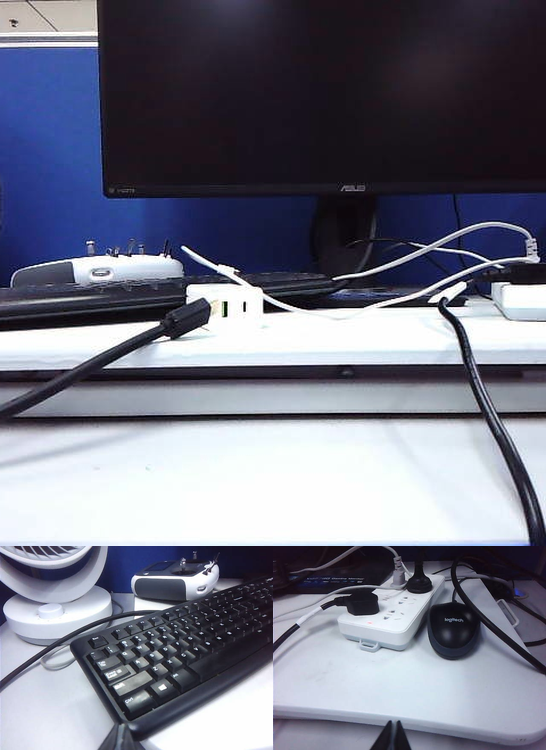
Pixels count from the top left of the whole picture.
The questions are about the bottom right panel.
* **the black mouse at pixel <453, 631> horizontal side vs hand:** right
